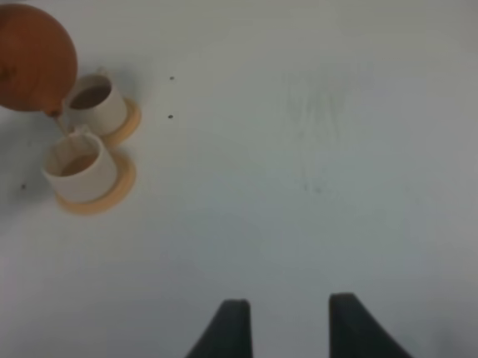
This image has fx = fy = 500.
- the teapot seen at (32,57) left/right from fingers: 7.4 inches to the left.
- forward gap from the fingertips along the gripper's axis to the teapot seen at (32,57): 12.5 inches.
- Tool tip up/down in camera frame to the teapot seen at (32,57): Up.
